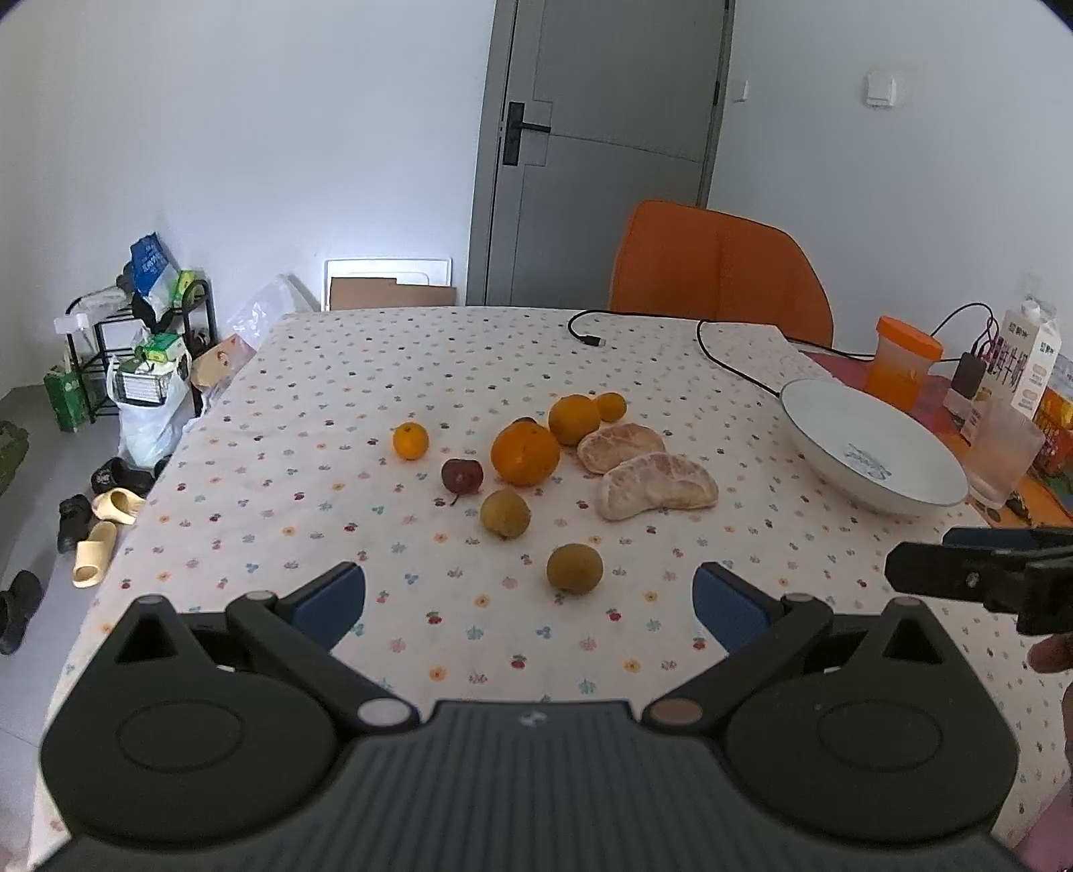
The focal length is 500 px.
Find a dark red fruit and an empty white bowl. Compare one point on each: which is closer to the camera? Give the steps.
Dark red fruit: at (462, 475), depth ≈ 30.1 cm
Empty white bowl: at (872, 463), depth ≈ 39.6 cm
Depths: 30.1 < 39.6
Closer: dark red fruit
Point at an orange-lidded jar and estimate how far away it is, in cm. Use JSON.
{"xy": [902, 363], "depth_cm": 50.7}
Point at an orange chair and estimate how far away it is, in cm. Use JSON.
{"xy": [718, 269], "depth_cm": 86.4}
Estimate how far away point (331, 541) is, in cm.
26.2
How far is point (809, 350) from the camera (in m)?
0.694
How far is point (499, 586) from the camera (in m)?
0.252
